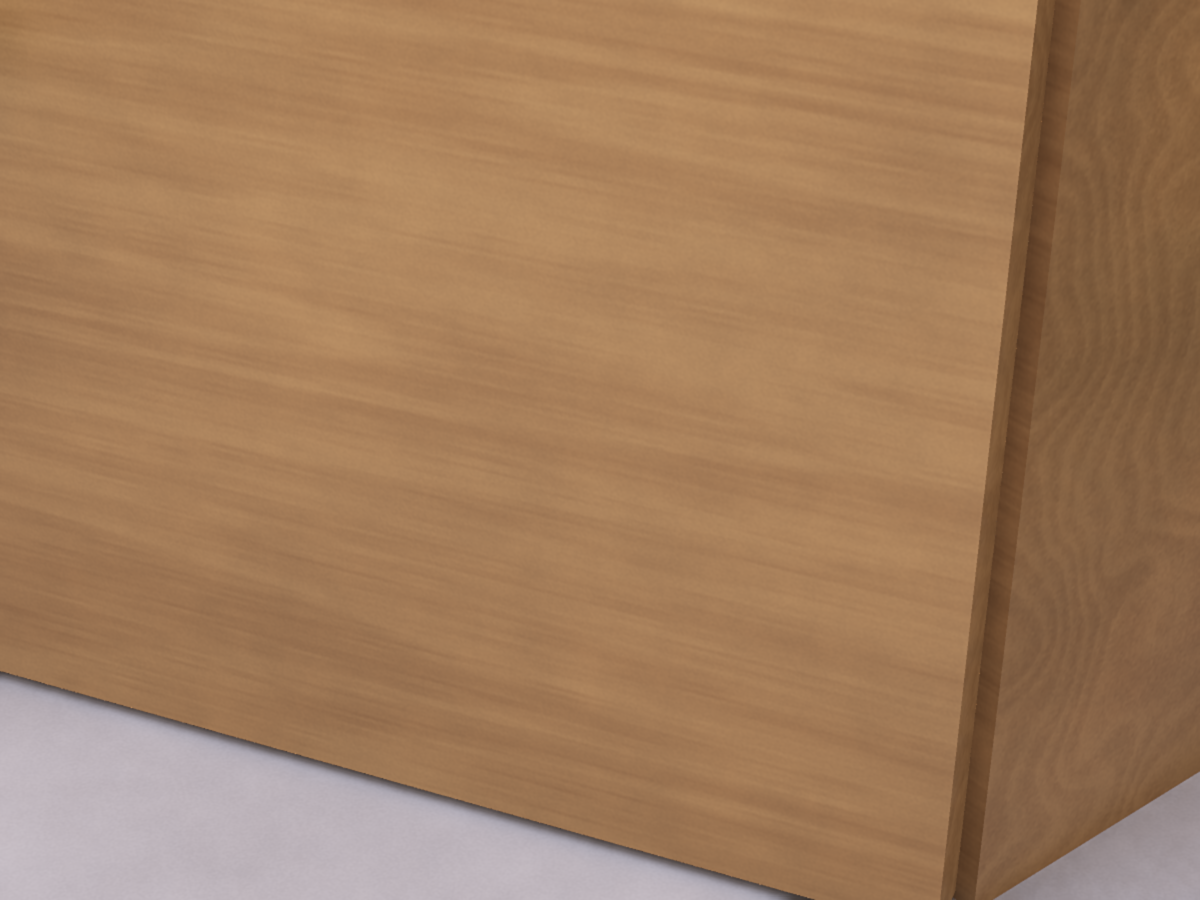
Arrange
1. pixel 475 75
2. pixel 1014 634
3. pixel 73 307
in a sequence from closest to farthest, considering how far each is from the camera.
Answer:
pixel 475 75 < pixel 1014 634 < pixel 73 307

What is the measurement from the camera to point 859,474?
18.66 inches

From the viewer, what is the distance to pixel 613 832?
54.2cm

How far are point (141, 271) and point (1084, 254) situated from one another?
0.190 metres

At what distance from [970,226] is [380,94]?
0.114 meters

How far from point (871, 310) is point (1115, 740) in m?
0.135

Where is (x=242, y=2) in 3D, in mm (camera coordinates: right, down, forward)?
(-67, -84, 476)

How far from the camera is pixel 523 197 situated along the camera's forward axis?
47.3 cm

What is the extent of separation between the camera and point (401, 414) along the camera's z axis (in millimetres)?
510

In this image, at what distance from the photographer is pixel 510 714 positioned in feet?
1.763

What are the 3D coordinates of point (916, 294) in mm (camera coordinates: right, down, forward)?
(56, -28, 451)

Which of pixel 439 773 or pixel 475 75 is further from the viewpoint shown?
pixel 439 773

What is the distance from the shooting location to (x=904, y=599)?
0.484m

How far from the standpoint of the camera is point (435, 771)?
55.4cm

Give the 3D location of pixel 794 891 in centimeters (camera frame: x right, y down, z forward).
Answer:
(4.1, 9.2, 53.0)

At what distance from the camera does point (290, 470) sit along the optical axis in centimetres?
52.8

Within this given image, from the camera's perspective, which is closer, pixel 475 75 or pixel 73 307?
pixel 475 75

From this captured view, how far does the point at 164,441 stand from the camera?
1.765 ft

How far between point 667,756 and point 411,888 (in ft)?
0.202

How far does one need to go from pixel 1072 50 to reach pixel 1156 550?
128 mm

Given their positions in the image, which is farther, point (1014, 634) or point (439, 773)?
point (439, 773)

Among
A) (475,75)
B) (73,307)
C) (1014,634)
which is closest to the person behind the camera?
(475,75)

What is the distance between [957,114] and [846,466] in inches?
2.96
